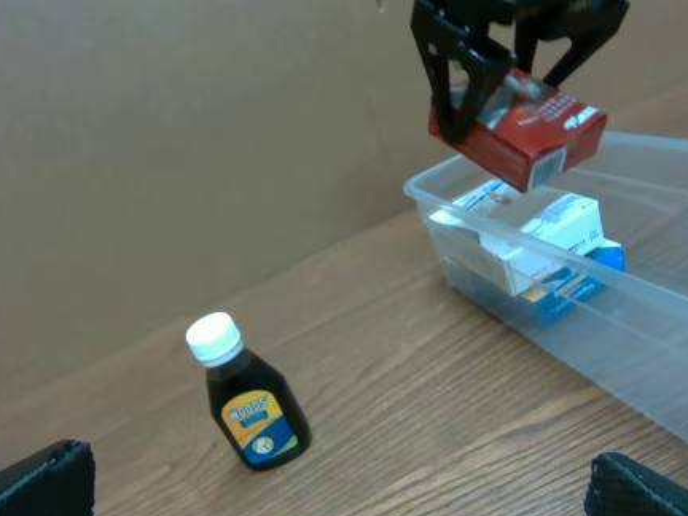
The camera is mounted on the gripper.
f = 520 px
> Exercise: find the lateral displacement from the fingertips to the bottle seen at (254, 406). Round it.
That's 0.05 m left.
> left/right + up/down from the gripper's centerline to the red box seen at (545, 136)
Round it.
Shift 0.12 m right and 0.02 m up.
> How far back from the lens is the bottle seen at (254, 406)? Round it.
Around 0.32 m.
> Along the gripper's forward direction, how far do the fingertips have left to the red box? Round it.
0.24 m in the pointing direction.
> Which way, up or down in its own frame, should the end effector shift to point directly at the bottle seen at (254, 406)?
Move the gripper down.
